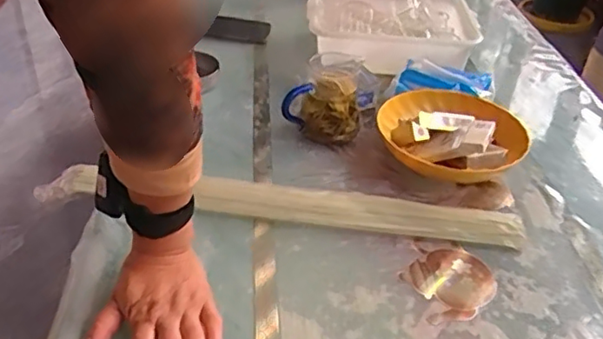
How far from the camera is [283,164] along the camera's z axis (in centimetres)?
80.5

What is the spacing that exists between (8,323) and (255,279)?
774 millimetres

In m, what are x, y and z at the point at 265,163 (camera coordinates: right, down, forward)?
(-0.048, -0.007, 0.795)

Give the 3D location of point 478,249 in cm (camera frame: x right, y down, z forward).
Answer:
(20.1, 9.0, 68.3)

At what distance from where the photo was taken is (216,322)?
1.813ft

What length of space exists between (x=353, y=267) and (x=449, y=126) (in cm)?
25.1

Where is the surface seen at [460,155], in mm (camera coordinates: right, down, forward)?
(195, -18, 736)

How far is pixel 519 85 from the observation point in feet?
3.808

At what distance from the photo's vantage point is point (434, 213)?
2.320 feet

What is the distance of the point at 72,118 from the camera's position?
1628 millimetres

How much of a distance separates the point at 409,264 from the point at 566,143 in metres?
0.431

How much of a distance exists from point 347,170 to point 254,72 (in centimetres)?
29.7

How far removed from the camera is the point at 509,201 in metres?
0.750

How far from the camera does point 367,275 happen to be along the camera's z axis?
646 mm

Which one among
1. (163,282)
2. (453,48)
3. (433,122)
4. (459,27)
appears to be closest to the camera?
(163,282)

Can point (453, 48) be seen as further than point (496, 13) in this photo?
No

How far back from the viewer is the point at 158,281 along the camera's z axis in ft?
1.840

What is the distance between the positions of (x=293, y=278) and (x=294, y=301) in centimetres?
3.4

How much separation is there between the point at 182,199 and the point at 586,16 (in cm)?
225.8

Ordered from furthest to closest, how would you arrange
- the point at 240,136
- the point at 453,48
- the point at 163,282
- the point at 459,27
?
the point at 459,27 > the point at 453,48 > the point at 240,136 > the point at 163,282

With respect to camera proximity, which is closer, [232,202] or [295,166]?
[232,202]

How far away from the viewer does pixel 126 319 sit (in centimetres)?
55.6

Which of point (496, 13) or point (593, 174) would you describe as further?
point (496, 13)
